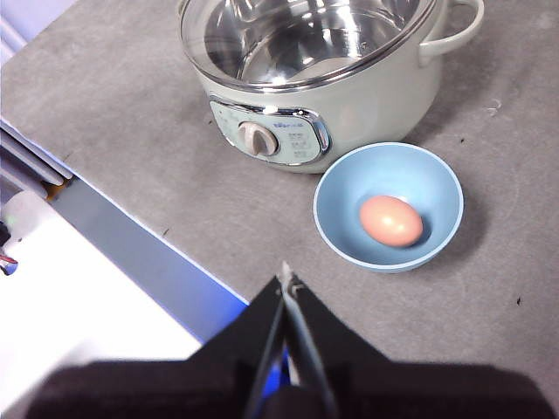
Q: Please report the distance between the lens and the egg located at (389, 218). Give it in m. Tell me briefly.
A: From the lens, the egg located at (389, 218) is about 0.339 m away.
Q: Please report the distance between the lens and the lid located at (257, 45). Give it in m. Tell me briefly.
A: From the lens, the lid located at (257, 45) is about 0.452 m away.
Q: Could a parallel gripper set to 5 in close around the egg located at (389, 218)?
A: Yes
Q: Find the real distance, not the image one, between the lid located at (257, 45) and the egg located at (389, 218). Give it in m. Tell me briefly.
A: Between the lid located at (257, 45) and the egg located at (389, 218), the distance is 0.257 m.
